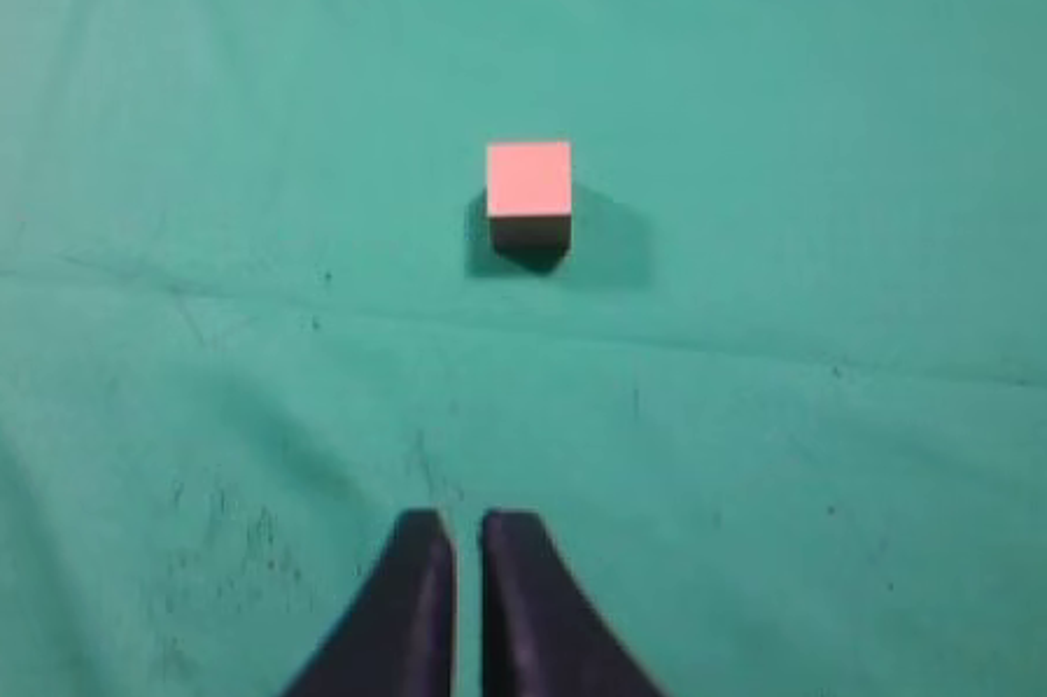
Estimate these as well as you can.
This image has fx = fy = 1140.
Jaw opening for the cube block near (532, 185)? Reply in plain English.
In reality, the cube block near (532, 185) is 1.2 inches wide.
